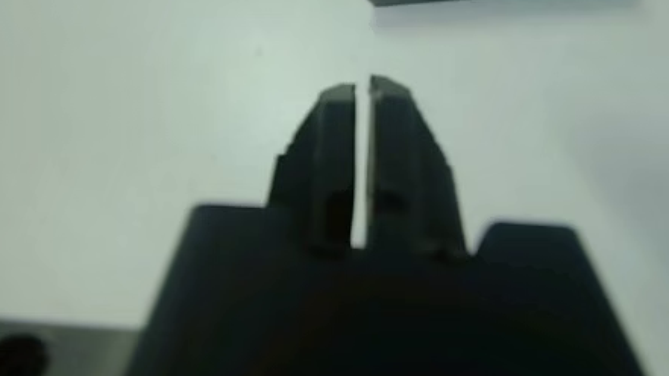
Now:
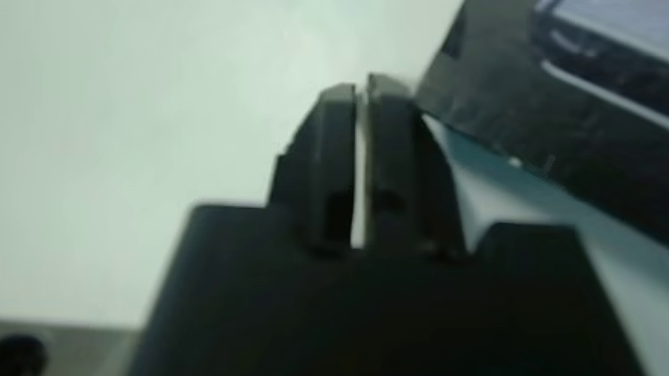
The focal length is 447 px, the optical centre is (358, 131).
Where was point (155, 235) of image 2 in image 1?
[264, 25]
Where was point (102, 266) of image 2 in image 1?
[221, 55]
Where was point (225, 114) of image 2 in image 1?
out of view
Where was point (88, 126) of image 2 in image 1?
out of view
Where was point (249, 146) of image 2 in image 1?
out of view
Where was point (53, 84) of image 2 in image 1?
out of view
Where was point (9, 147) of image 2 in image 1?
out of view
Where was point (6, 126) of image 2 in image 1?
out of view
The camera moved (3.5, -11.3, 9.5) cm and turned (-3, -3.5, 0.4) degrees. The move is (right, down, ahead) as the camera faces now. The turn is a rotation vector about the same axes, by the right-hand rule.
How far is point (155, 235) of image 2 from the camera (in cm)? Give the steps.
Match in image 1: (264, 25)
Lens distortion: small
Corrected for the turn = (264, 25) rotated by (3, 3.5, -0.4) degrees = (290, 2)
Disparity in y = 2 - 235 = -233 px
Pixels from centre = 2 - 131 = -129 px
Depth = (focal length * move down - pixels from centre * move ahead) / disparity = (447 * (-11.3) - (-129) * 9.5) / (-233) = (-5051.1 - (-1225.5)) / (-233) = -3825.6 / (-233) = 16.4 cm
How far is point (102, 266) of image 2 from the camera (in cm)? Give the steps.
Match in image 1: (221, 55)
Lens distortion: small
Corrected for the turn = (221, 55) rotated by (3, 3.5, -0.4) degrees = (249, 33)
Disparity in y = 33 - 266 = -233 px
Pixels from centre = 33 - 131 = -98 px
Depth = (focal length * move down - pixels from centre * move ahead) / disparity = (447 * (-11.3) - (-98) * 9.5) / (-233) = (-5051.1 - (-931)) / (-233) = -4120.1 / (-233) = 17.7 cm
